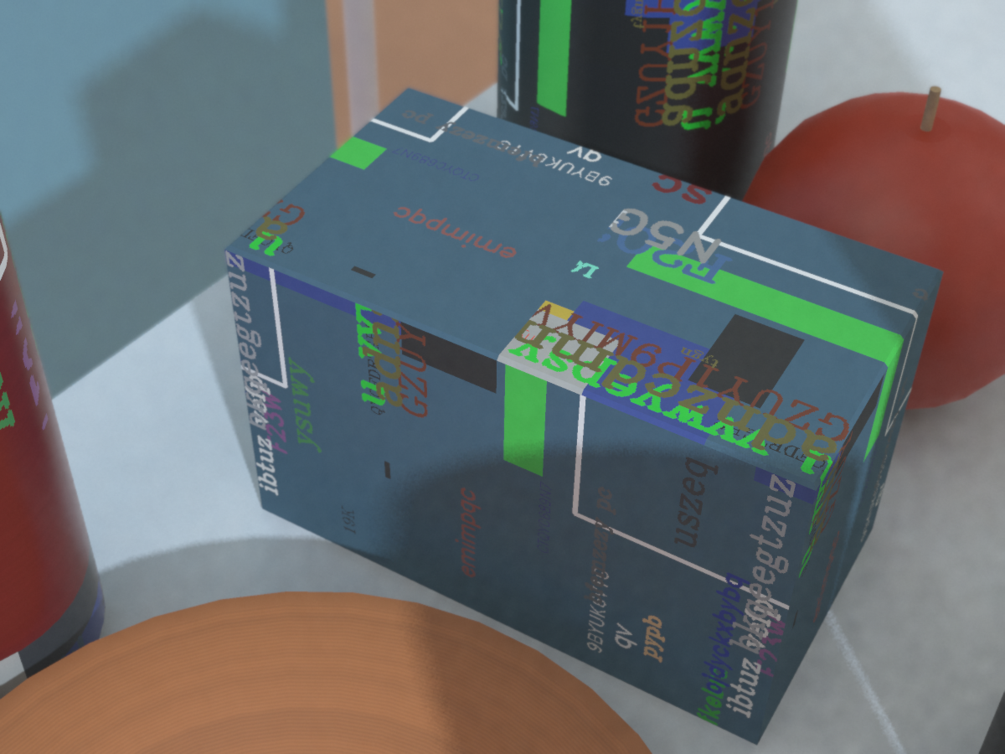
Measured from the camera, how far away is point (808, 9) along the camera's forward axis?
51.0 cm

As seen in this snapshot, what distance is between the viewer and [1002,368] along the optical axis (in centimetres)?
34.7

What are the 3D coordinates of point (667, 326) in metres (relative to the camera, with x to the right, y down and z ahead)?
(0.030, -0.009, 0.280)

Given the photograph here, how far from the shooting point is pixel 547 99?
1.216 ft

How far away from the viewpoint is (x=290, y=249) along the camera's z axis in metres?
0.295

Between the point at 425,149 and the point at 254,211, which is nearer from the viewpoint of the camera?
the point at 425,149

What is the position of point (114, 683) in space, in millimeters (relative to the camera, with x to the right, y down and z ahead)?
(-75, 59, 294)

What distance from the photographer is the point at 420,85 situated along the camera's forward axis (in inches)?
70.87

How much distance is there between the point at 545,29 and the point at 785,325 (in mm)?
114

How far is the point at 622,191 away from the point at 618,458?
63mm

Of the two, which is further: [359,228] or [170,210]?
[170,210]

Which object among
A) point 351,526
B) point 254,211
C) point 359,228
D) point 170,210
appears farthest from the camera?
point 254,211

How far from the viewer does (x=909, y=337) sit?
0.284 metres

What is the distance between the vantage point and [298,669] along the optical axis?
301 millimetres

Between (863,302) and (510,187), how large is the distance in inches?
2.92

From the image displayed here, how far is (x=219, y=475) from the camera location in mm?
357

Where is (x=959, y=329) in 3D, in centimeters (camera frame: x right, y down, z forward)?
(9.9, -1.0, 33.1)

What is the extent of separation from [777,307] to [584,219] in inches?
1.71

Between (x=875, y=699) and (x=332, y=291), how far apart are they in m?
0.139

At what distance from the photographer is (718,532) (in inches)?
10.69

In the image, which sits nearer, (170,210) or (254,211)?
(170,210)

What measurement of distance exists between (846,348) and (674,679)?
0.077 m

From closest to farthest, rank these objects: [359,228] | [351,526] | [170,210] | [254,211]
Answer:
1. [359,228]
2. [351,526]
3. [170,210]
4. [254,211]
